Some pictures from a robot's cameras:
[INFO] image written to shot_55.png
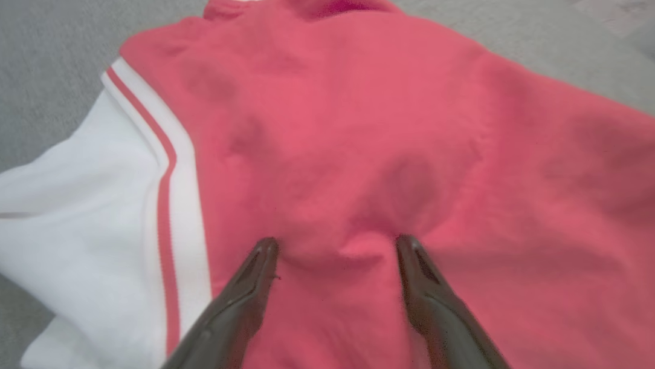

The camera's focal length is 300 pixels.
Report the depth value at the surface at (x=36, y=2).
0.232 metres
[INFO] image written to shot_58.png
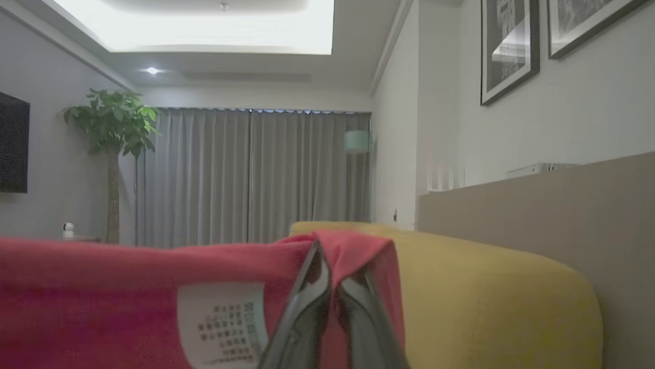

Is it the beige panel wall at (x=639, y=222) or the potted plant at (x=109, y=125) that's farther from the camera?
the potted plant
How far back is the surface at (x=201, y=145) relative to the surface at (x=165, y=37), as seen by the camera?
0.746 metres
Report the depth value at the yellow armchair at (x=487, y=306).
0.552 metres
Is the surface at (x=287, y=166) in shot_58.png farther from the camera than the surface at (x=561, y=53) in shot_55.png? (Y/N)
Y
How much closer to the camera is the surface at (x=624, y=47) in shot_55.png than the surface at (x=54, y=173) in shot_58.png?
2.356 metres
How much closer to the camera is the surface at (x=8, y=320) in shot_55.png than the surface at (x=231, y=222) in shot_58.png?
3.739 metres
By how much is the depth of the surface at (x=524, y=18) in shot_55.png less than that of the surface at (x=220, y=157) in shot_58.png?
3.704 metres
